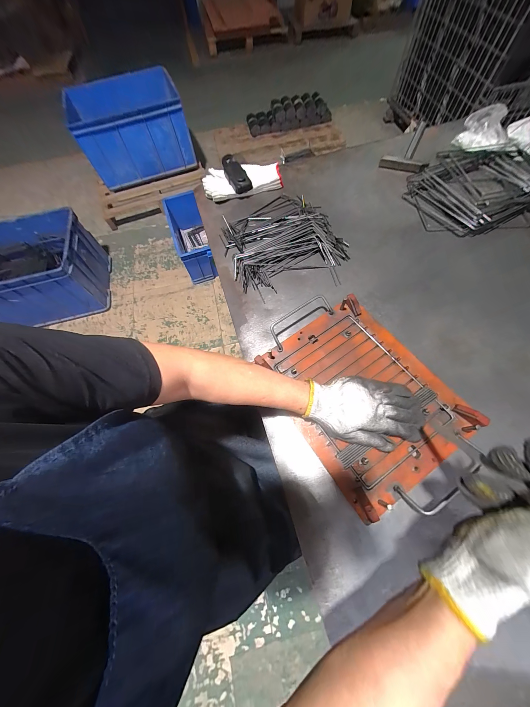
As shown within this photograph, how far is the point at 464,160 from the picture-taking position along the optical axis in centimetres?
61.2

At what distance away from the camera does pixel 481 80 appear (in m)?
1.371

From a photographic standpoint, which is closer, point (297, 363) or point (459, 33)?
point (297, 363)

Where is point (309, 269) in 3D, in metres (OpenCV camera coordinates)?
(0.102, -0.193, 0.535)

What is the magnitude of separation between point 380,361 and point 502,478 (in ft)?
0.748

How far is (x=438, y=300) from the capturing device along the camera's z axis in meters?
0.476

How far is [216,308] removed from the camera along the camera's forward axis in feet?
4.534

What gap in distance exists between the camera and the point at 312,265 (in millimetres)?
535

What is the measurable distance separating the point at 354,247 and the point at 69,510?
62.7cm

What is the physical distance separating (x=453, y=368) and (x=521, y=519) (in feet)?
0.967

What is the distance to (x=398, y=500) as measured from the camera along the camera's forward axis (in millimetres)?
344

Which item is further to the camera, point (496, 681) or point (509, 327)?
point (509, 327)

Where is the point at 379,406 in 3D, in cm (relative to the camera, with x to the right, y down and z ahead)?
(17.4, 8.0, 35.4)

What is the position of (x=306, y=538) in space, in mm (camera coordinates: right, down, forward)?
(62, 273, 344)

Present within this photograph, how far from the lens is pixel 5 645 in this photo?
12.2cm

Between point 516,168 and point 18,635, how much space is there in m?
1.169

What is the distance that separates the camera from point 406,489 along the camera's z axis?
341 mm

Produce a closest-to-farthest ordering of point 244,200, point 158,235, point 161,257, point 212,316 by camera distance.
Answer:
1. point 244,200
2. point 212,316
3. point 161,257
4. point 158,235

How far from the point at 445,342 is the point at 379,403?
20.9 centimetres

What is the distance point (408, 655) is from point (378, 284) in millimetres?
517

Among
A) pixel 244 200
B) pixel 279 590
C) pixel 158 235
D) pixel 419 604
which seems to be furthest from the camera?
pixel 158 235

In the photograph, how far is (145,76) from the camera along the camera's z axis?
133.6cm

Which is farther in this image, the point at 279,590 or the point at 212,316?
the point at 212,316
